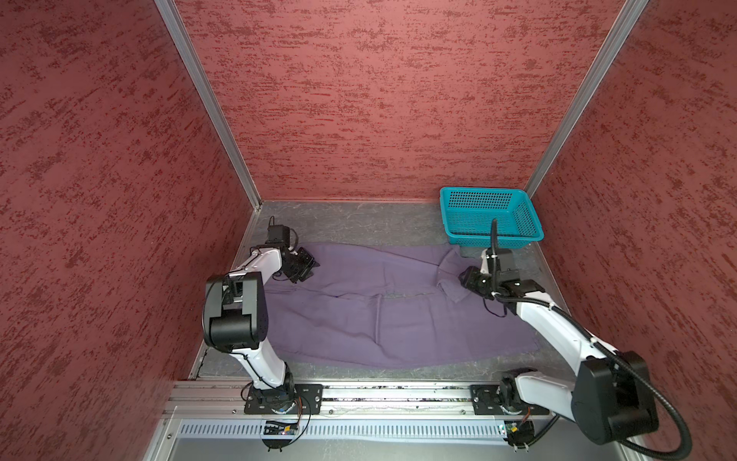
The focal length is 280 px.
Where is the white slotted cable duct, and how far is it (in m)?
(185, 429), 0.715 m
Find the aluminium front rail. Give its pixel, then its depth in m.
(187, 399), 0.764 m
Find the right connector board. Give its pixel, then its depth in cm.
(522, 432), 71.6 cm
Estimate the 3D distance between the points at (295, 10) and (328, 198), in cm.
69.0
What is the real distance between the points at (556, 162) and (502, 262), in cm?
62.6
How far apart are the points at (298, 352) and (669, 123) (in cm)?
111.8
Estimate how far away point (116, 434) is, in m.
0.597
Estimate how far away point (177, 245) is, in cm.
78.2
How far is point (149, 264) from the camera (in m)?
0.685
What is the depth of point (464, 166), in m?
1.123
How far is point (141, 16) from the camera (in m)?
0.664
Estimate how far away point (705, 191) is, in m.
0.573
